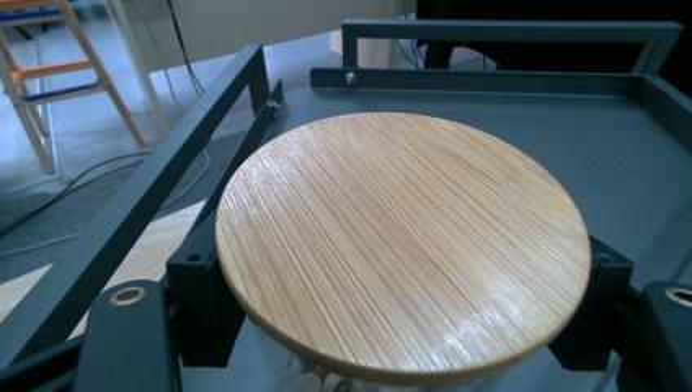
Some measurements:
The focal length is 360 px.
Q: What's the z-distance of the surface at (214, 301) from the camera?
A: roughly 7.8 cm
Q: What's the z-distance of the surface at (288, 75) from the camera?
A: roughly 215.8 cm
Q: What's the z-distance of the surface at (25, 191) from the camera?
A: roughly 147.3 cm
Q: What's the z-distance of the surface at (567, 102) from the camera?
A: roughly 28.6 cm
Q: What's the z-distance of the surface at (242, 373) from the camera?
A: roughly 13.2 cm
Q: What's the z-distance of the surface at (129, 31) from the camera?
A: roughly 148.8 cm
